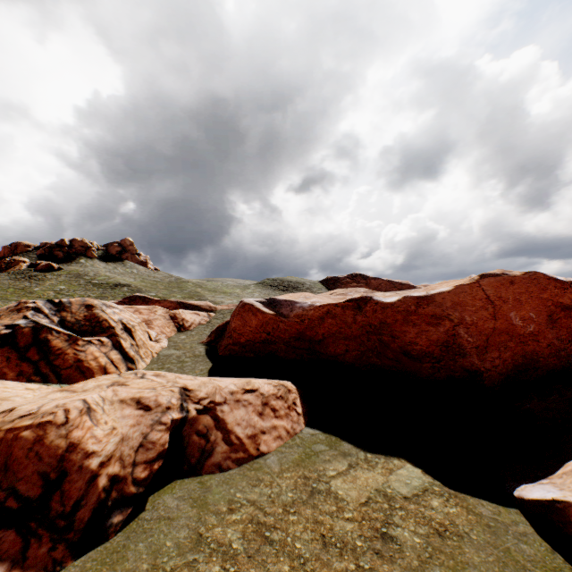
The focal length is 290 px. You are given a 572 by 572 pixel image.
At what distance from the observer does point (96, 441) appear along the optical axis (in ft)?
34.5

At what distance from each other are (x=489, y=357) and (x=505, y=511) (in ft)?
40.0

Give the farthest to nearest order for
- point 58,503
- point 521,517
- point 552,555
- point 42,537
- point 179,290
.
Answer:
point 179,290 > point 521,517 > point 552,555 > point 58,503 > point 42,537

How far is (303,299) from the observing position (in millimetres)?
25969

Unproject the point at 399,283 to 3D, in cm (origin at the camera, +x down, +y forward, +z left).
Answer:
(-53, 6800, -2688)

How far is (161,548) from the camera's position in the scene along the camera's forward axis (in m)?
9.27

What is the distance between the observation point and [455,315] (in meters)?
20.6

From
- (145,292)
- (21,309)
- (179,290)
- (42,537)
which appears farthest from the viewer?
(179,290)

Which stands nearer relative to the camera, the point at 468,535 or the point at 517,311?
the point at 468,535

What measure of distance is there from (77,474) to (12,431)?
2.76 m

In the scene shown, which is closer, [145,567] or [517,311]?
[145,567]

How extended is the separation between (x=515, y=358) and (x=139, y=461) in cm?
2526

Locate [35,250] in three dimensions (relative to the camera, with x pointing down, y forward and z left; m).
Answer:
(-8.17, 66.19, 58.02)

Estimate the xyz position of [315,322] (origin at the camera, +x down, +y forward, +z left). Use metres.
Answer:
(3.05, 24.11, -2.52)

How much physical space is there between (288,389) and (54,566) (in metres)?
12.1

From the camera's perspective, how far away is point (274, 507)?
1132 centimetres

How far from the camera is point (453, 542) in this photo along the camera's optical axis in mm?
10141

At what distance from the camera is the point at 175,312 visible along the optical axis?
35938 mm

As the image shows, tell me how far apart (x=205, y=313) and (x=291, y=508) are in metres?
31.4

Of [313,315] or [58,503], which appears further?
[313,315]

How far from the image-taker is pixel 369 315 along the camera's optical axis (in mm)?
22766

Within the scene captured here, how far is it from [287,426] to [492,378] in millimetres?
16506

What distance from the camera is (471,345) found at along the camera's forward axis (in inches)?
816
